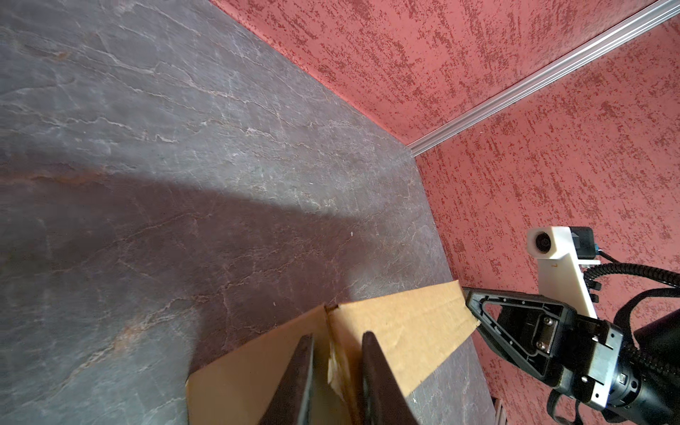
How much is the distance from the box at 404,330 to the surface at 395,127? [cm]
My estimate is 66.7 cm.
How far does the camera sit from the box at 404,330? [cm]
12.7 cm.
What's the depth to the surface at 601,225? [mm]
559 mm.
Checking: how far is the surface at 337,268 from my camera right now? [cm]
32.2 cm.
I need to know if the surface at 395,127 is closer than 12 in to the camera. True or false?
False.
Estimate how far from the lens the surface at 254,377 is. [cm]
Depth: 11.9 cm.
